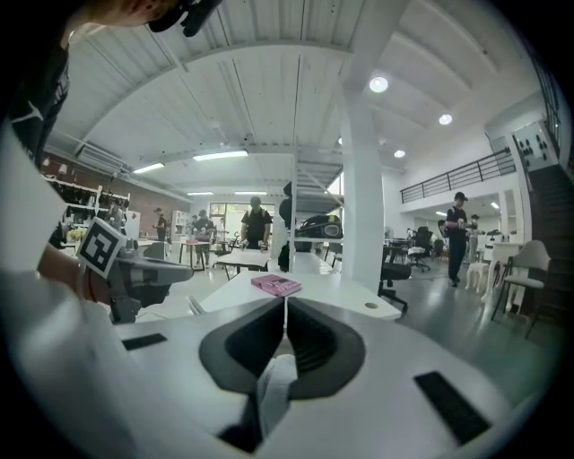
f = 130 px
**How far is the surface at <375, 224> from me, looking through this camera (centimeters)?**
Close to 90.1 centimeters.

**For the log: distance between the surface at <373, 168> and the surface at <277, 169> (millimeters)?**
Best guess: 3171 millimeters.

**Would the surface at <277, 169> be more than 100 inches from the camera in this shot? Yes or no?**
yes

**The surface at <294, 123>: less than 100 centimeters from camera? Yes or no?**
no

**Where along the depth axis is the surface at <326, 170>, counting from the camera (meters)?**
That's 1.585 meters.

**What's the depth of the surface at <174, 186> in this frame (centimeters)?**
About 407.0 centimeters.

